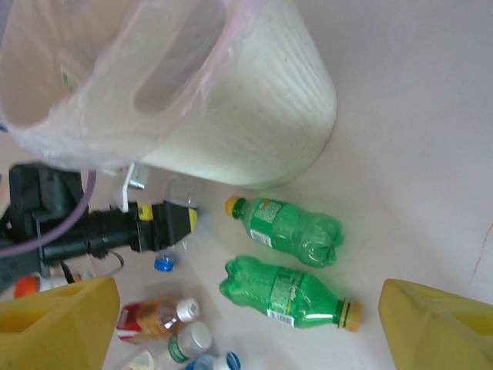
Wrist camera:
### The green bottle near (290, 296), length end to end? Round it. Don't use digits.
Fifteen centimetres

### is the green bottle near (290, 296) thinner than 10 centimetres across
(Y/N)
Y

